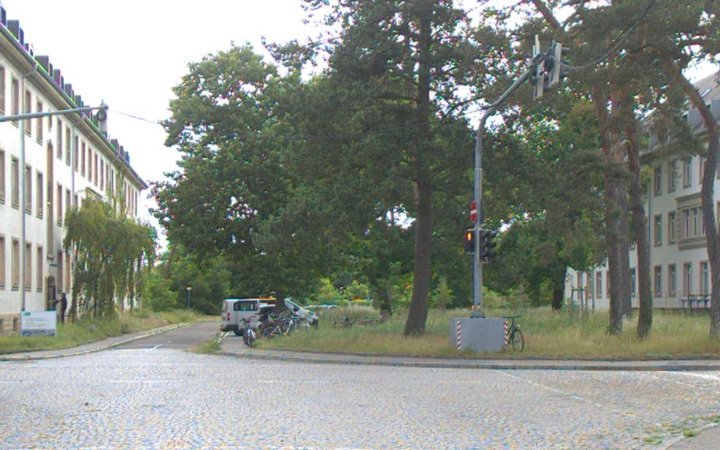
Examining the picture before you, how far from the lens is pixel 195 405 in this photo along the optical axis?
17.4m

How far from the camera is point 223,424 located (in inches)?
571

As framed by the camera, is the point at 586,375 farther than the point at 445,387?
Yes

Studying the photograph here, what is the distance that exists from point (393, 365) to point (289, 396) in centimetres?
985

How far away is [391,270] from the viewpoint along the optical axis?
7674 centimetres

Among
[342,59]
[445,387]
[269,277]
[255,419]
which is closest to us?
[255,419]

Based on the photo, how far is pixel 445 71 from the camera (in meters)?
42.1

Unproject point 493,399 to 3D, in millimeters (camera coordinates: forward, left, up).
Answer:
(19431, -2194, -2734)

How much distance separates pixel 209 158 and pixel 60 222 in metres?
15.8

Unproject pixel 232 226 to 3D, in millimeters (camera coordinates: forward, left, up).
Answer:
(52386, 5693, -28)

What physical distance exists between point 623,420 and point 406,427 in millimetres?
3421

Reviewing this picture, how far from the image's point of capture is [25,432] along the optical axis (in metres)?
13.9

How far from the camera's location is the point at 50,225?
61.3 metres

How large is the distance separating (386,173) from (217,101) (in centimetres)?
1625

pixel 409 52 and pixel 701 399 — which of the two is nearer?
pixel 701 399

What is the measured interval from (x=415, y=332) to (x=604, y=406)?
22.9 m

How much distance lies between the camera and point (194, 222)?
184 ft

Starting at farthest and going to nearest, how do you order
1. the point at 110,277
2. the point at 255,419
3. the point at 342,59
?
the point at 110,277, the point at 342,59, the point at 255,419

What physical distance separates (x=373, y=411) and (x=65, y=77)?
57088 millimetres

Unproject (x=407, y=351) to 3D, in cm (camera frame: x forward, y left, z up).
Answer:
(3412, -138, -348)

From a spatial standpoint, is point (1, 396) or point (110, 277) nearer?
point (1, 396)

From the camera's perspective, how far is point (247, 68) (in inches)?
2122

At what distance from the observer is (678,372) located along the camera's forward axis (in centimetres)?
2674
